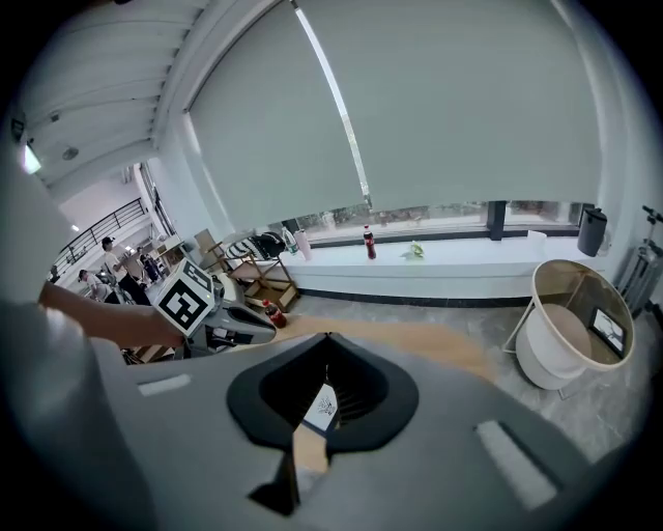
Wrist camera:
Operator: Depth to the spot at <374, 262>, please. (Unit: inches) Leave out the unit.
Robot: 40.4
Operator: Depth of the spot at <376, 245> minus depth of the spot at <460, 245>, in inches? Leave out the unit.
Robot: 14.1
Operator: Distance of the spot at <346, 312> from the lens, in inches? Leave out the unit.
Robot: 49.5
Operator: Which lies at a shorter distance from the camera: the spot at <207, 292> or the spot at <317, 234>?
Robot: spot at <207, 292>
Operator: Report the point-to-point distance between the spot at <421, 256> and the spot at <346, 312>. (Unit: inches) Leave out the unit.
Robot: 28.5
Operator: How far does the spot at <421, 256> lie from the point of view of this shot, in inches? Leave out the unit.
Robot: 36.0
